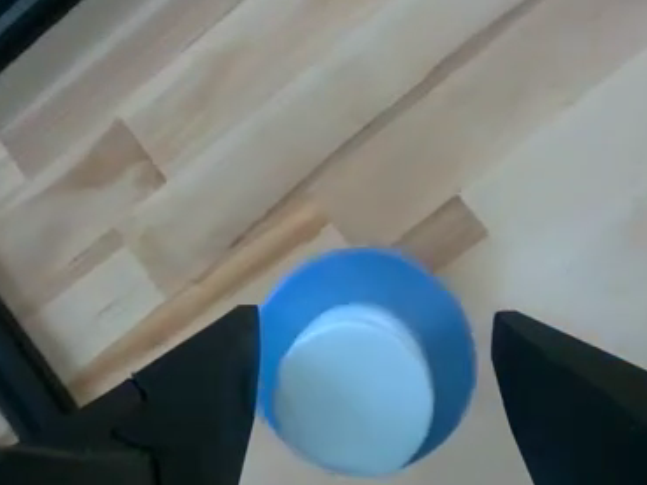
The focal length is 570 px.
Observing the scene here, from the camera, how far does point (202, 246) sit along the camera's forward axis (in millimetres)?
266

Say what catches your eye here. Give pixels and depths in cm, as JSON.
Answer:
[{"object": "white cap", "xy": [363, 372], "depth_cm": 9.2}]

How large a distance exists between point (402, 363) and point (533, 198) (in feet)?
0.591

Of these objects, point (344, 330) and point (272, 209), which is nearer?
point (344, 330)

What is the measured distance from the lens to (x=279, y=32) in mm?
260

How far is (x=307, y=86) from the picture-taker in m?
0.259

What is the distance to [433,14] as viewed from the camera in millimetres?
252

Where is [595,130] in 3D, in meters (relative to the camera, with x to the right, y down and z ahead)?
(0.118, -0.049, 0.245)

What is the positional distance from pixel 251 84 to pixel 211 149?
35mm

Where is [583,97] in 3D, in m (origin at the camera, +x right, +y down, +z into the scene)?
(0.113, -0.064, 0.245)

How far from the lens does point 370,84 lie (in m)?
0.256

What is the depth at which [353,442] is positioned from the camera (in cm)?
9.3

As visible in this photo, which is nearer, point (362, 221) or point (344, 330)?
point (344, 330)

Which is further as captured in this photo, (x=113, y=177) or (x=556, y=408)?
(x=113, y=177)

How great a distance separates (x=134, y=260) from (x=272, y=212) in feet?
0.232

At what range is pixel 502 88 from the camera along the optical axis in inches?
9.81

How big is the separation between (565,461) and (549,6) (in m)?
0.223

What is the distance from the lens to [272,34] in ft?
0.856
